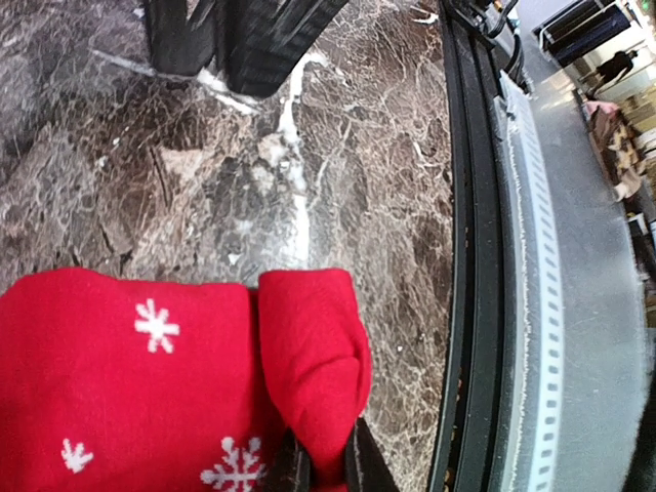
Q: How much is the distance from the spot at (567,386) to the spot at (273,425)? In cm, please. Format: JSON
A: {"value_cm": 22}
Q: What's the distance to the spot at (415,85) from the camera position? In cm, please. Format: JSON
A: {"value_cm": 19}
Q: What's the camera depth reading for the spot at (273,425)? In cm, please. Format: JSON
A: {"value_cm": 9}
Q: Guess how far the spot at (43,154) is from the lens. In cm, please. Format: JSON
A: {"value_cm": 8}
